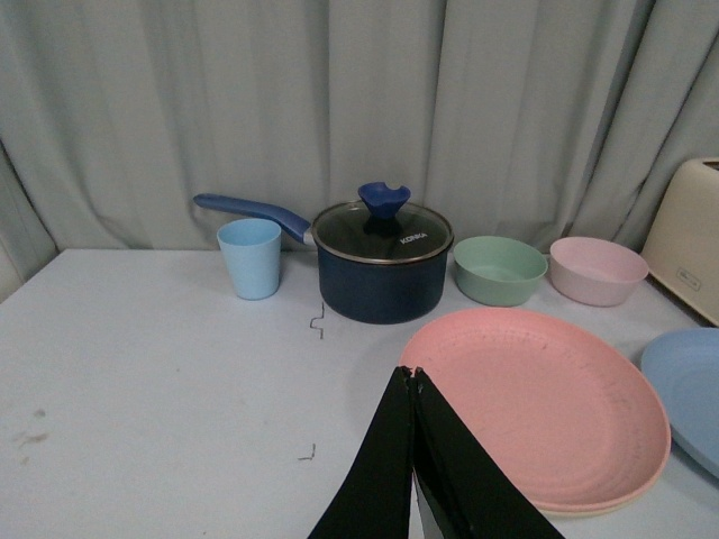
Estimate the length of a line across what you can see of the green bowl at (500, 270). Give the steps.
Real size ≈ 11.1 cm
Edges: (456, 271), (546, 271)
Apparent size = 546 - 456 = 90 px
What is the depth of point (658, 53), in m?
0.503
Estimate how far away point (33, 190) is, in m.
0.590
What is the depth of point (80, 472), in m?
0.362
